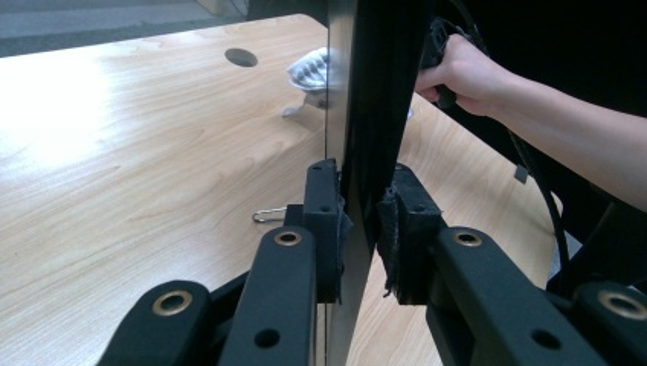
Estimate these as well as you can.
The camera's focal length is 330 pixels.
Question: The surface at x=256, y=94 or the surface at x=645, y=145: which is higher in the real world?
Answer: It's the surface at x=645, y=145.

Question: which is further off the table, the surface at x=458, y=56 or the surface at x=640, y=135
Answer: It's the surface at x=640, y=135.

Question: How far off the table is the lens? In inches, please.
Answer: It's 10.7 in up.

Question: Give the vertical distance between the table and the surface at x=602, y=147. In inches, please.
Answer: Its height is 5.6 in.

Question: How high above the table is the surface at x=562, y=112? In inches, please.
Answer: It's 5.9 in up.

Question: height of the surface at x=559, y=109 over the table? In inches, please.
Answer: It's 6.0 in up.

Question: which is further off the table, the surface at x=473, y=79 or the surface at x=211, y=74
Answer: It's the surface at x=473, y=79.

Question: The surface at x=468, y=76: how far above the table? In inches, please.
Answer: Its height is 5.4 in.

